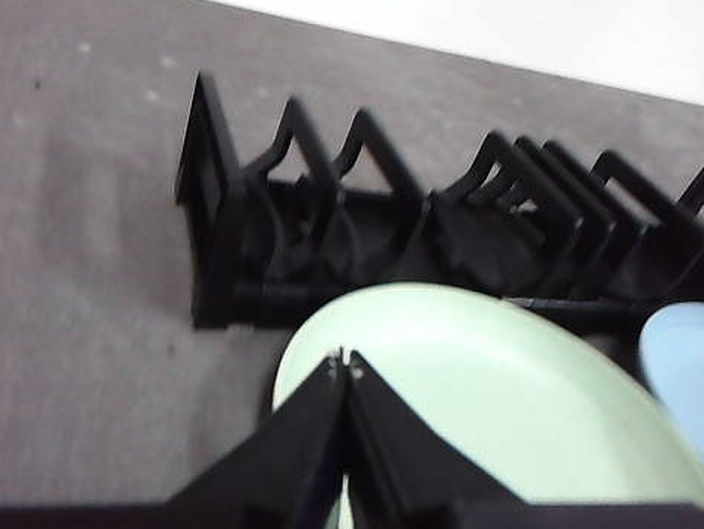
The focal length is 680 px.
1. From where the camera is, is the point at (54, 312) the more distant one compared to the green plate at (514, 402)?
No
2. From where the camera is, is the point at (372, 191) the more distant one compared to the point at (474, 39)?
No
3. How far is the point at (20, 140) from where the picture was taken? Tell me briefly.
About 0.393 m from the camera.
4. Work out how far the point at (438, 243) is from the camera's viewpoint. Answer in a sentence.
Its depth is about 0.430 m.
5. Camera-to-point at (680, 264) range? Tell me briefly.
Around 0.424 m.
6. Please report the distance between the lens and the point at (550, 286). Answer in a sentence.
It's about 0.395 m away.
